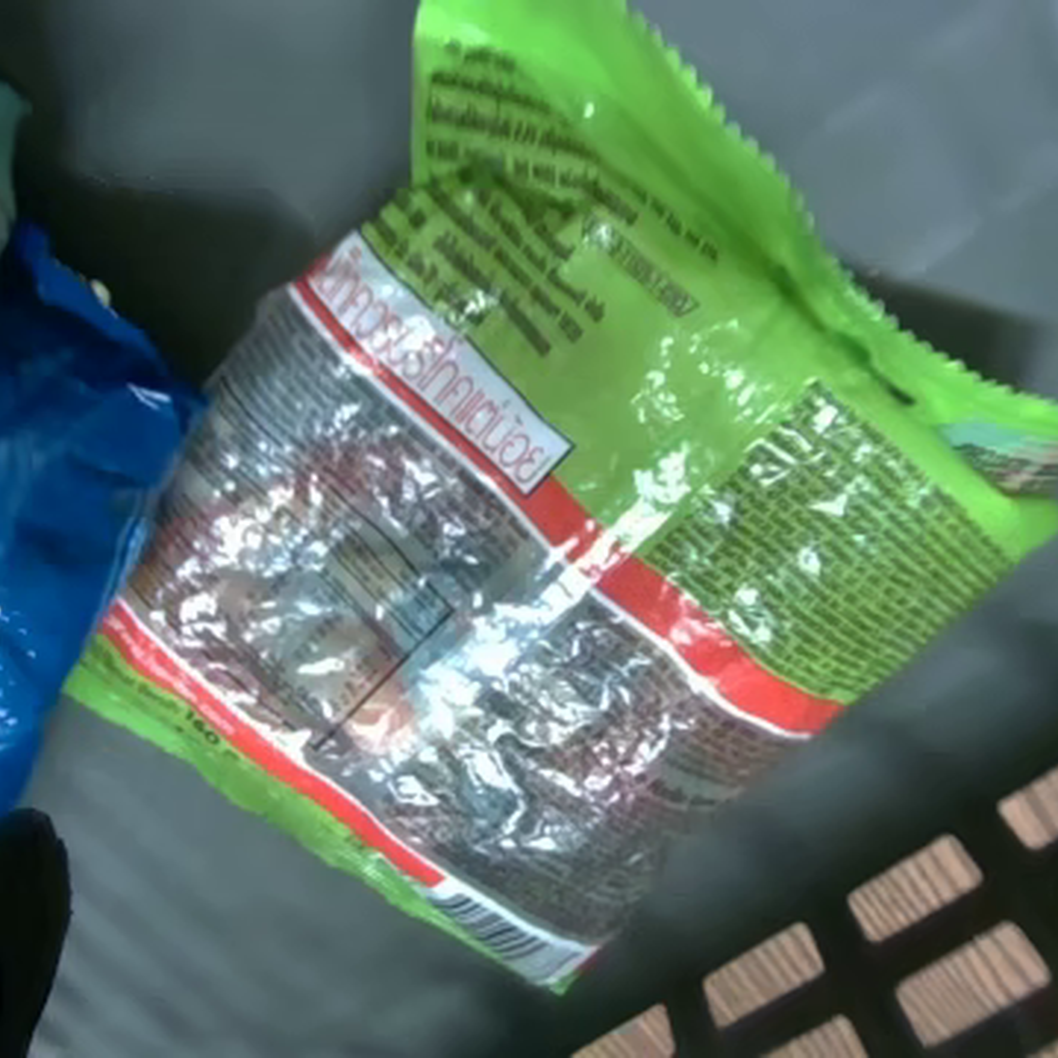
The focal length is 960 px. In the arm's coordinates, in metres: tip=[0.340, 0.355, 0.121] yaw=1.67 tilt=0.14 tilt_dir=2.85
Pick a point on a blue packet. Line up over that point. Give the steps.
Blue packet: pixel (24, 445)
Spot straight below the gripper: (526, 602)
Error right in the picture ≈ -0.078 m
Error up in the picture ≈ 0.028 m
Picture right, in the arm's axes = (cos(yaw), sin(yaw)) = (cos(1.67), sin(1.67)) = (-0.099, 0.995)
Picture up, in the arm's axes = (-sin(yaw), cos(yaw)) = (-0.995, -0.099)
Move = error right * picture right + error up * picture up = -0.078 * (-0.099, 0.995) + 0.028 * (-0.995, -0.099) = (-0.020, -0.080) m
Target = tip + move = (0.340, 0.355) + (-0.020, -0.080) = (0.320, 0.275) m
Distance to move = sqrt((-0.020)^2 + (-0.080)^2) = 0.082 m
Already lined up (within 0.02 m)? 0.082 >= 0.02, so no
